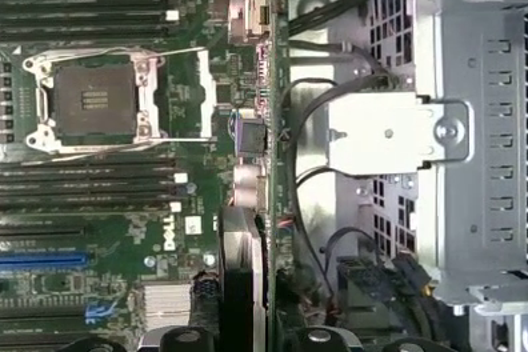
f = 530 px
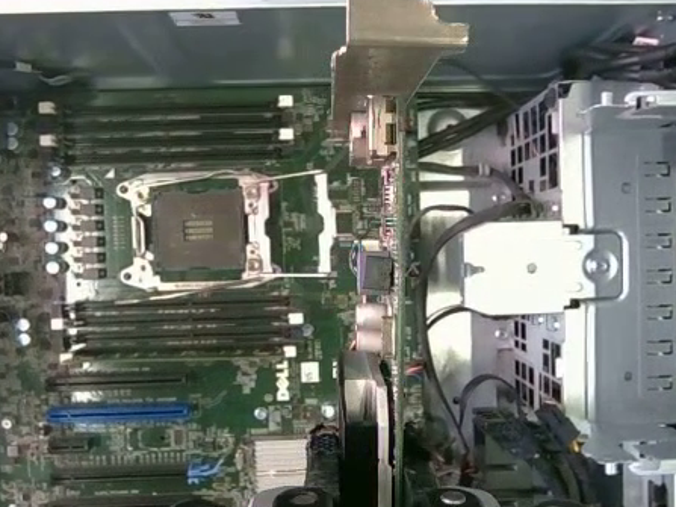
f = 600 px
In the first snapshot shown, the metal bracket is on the right.
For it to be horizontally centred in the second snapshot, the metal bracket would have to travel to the left.
